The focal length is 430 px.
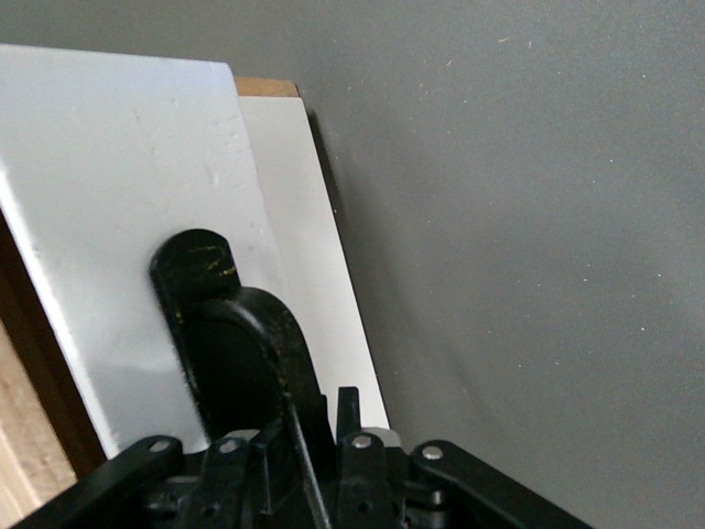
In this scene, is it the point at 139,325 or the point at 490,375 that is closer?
the point at 139,325

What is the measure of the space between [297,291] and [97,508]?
15.0cm

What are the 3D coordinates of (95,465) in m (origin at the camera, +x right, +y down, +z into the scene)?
(-0.089, 0.067, 0.145)

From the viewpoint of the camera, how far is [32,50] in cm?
11.2

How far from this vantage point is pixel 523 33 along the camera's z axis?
21.1cm

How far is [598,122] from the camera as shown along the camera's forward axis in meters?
0.208

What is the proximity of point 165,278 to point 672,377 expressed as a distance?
0.847 ft

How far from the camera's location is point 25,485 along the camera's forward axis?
0.129 meters

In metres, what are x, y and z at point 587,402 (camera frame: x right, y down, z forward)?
(0.141, 0.081, 0.257)

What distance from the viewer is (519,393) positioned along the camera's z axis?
276 millimetres

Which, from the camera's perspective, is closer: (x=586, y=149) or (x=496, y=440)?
(x=586, y=149)

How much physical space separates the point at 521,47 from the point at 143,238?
19.8 cm

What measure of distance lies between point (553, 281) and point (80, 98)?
234 millimetres

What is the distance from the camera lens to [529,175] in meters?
0.231

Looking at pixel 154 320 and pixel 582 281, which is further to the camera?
pixel 582 281

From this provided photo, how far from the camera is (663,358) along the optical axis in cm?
23.0

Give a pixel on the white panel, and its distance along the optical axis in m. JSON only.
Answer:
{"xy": [131, 209], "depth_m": 0.129}

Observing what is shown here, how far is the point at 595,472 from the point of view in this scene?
0.270 m

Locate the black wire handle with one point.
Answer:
[234, 341]
